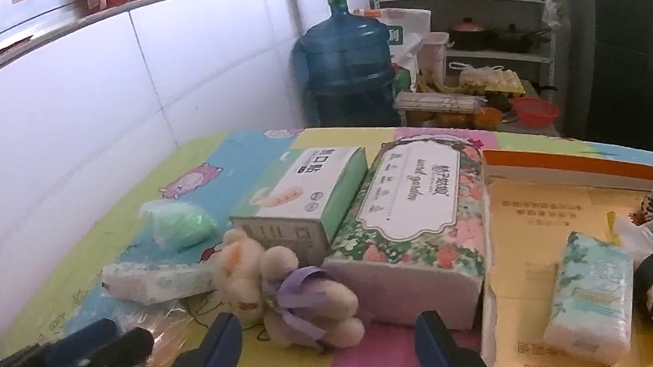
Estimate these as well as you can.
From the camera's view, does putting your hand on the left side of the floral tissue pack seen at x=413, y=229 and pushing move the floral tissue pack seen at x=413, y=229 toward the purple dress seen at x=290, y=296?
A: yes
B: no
B
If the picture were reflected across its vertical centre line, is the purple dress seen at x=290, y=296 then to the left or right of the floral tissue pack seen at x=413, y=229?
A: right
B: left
A
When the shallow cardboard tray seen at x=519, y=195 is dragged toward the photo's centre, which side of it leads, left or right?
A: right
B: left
B
